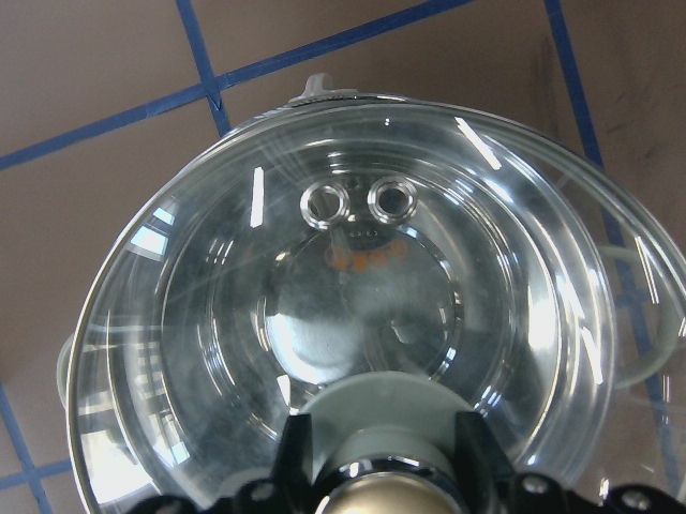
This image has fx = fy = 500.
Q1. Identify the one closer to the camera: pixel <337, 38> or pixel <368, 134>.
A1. Weighing pixel <337, 38> against pixel <368, 134> for camera distance, the nearer is pixel <368, 134>.

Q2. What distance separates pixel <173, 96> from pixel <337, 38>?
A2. The vector from pixel <173, 96> to pixel <337, 38> has a length of 0.125 m.

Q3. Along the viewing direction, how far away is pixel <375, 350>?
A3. Looking through the camera, pixel <375, 350> is about 0.285 m away.

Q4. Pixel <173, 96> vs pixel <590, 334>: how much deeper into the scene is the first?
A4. Seen from the camera, pixel <173, 96> lies further off than pixel <590, 334> by about 0.126 m.

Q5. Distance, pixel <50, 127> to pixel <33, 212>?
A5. Pixel <50, 127> and pixel <33, 212> are 0.065 m apart.

